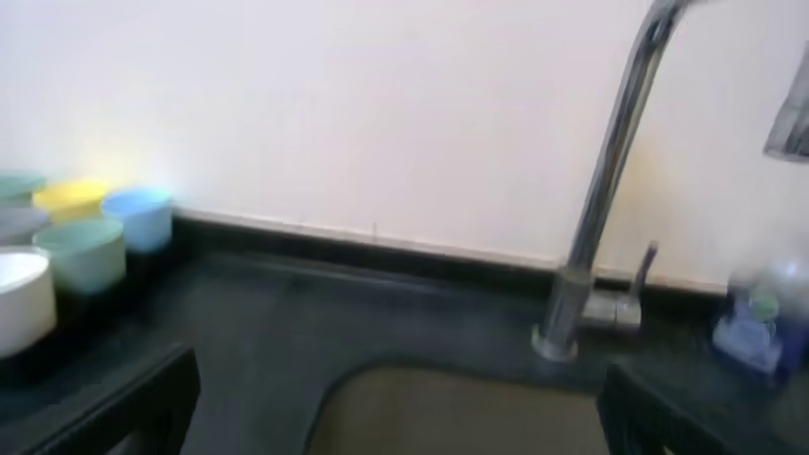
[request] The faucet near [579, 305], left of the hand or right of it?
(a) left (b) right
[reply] (b) right
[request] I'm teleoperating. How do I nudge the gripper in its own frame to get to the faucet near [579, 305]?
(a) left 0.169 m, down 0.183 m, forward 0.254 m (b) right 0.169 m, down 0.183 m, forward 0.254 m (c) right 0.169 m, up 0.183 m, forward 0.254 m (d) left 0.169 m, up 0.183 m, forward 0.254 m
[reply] (b) right 0.169 m, down 0.183 m, forward 0.254 m
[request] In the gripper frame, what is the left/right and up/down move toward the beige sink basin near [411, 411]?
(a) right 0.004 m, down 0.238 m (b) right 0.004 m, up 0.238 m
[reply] (a) right 0.004 m, down 0.238 m
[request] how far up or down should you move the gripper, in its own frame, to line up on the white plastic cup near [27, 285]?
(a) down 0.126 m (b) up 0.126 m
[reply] (a) down 0.126 m
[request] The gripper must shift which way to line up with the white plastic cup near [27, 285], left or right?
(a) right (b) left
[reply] (b) left
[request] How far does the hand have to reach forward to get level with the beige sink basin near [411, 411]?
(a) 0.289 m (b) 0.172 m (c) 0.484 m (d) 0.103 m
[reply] (b) 0.172 m
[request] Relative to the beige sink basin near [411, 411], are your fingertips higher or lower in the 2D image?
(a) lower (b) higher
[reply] (b) higher
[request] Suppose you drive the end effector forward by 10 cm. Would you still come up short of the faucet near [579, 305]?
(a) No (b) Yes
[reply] (b) Yes
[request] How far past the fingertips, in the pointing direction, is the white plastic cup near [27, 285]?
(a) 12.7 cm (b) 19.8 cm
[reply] (b) 19.8 cm
